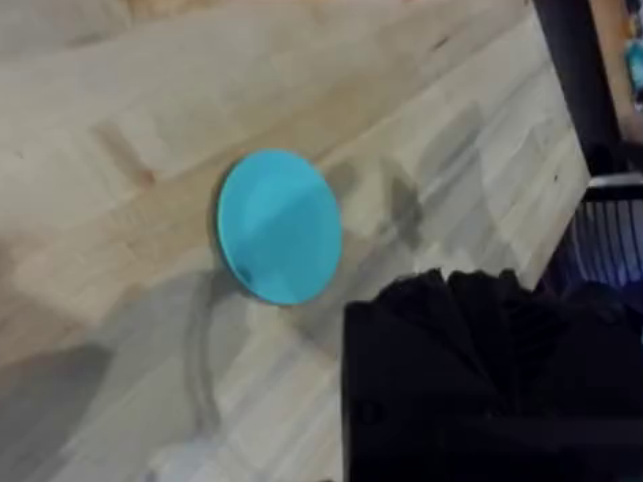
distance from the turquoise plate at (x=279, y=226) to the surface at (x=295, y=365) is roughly 103 millimeters
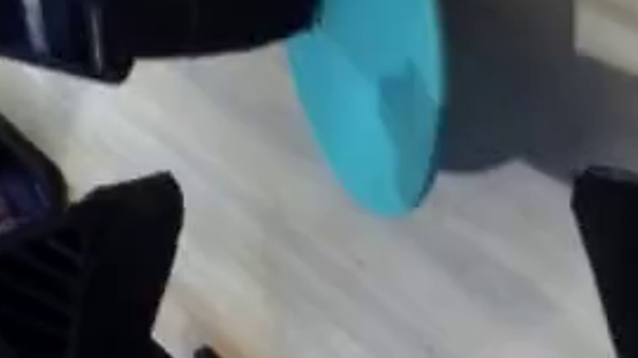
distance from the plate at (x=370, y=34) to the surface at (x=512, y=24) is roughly 39 millimeters
